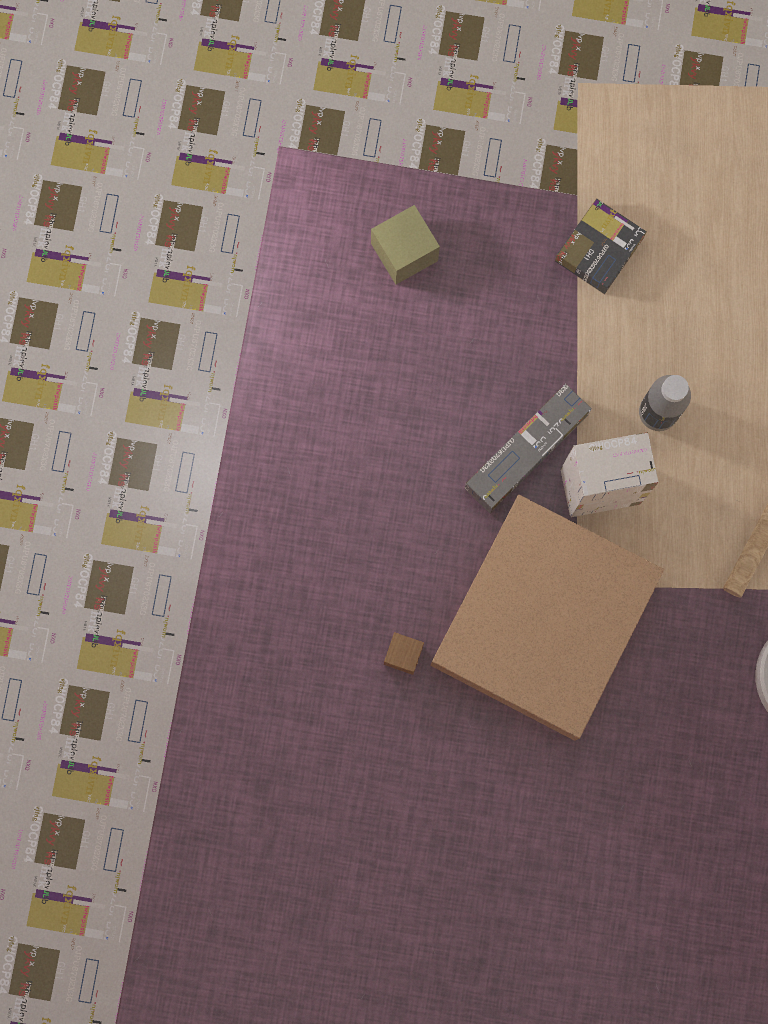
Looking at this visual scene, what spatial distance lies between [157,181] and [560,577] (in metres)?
1.248

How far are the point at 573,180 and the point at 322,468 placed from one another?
1048mm

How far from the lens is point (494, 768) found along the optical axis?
2.352 meters

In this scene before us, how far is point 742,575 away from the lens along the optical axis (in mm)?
2366

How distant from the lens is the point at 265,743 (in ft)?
7.725

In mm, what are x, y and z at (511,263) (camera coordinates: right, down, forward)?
(160, -312, 2454)

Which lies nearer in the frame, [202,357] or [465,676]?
[465,676]

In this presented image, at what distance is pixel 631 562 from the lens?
233.5cm

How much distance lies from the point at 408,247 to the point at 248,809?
709 millimetres

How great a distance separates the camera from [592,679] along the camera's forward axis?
2312mm

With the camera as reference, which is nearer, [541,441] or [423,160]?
[541,441]

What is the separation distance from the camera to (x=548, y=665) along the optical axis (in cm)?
231.4

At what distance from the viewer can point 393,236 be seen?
7.856ft

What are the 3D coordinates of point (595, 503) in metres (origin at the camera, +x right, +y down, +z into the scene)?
(0.251, -0.010, 2.323)

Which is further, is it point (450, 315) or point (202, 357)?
point (202, 357)

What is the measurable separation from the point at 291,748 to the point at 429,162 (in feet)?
4.130

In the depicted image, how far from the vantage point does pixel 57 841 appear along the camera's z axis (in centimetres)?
306.3
